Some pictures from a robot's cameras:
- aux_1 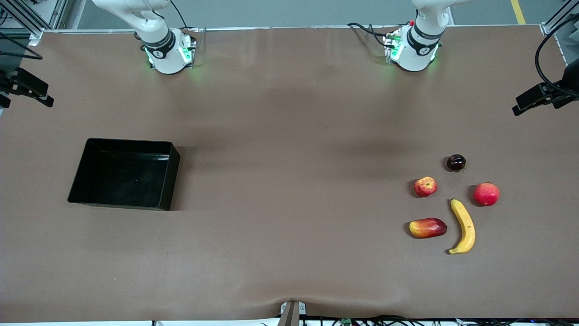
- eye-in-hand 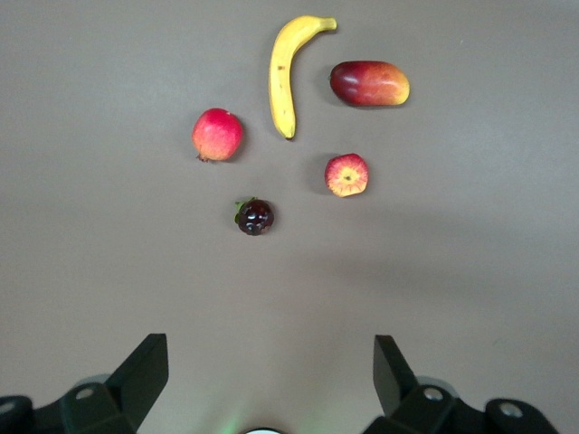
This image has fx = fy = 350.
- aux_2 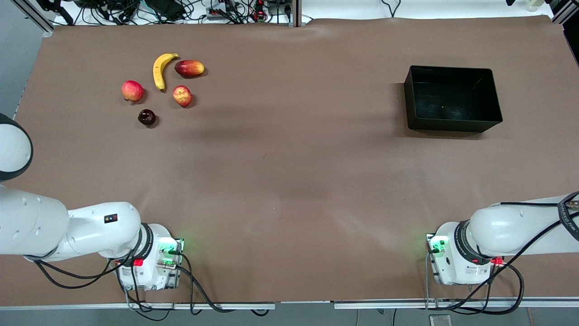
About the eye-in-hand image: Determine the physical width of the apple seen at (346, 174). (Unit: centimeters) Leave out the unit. 6.6
